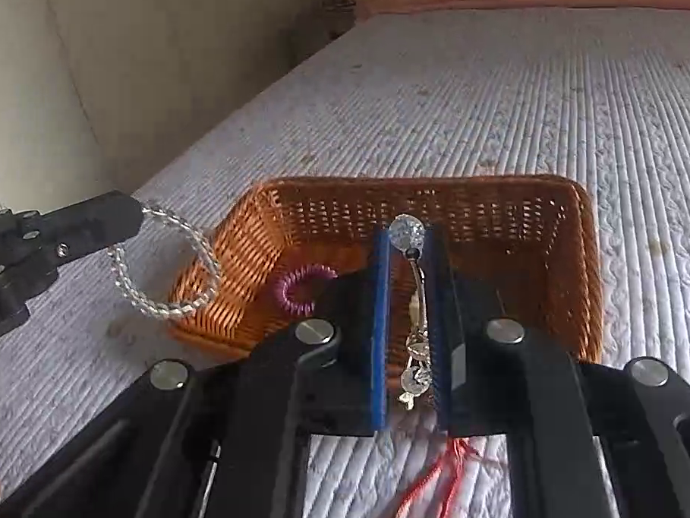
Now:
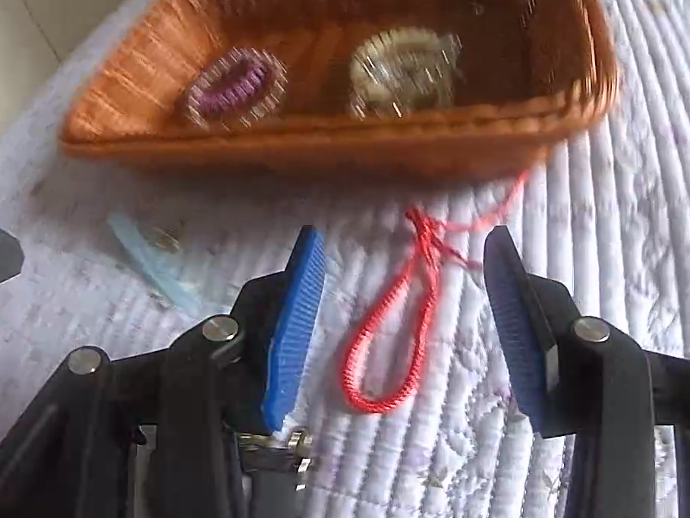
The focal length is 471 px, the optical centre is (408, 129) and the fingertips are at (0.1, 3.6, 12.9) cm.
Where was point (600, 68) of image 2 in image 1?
[592, 331]
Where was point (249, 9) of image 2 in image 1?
[320, 219]
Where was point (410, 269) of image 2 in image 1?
[443, 460]
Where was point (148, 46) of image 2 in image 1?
[234, 241]
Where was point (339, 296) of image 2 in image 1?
[391, 473]
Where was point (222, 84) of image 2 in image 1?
[298, 289]
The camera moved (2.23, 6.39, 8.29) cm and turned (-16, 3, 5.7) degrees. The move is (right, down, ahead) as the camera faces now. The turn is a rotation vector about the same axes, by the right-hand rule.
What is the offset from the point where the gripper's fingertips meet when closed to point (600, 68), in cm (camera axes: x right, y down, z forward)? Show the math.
Same point in image 1: (592, 331)
Lens distortion: too large to triangulate
Depth by eye ≈ 15.7 cm
Right of the camera ≈ 6.9 cm
Down from the camera ≈ -2.2 cm
From the fingertips = (right, down, depth) - fingertips = (6.9, -2.2, 15.7) - (0.1, 3.6, 12.9) = (6.8, -5.8, 2.8) cm
Between the fingers? no
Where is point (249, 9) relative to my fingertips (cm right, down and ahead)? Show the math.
Same point in image 1: (320, 219)
Lens distortion: too large to triangulate
Depth by eye ≈ 32.9 cm
Right of the camera ≈ -11.9 cm
Down from the camera ≈ -9.0 cm
From the fingertips = (right, down, depth) - fingertips = (-11.9, -9.0, 32.9) - (0.1, 3.6, 12.9) = (-12.0, -12.6, 20.0) cm
Between the fingers? no
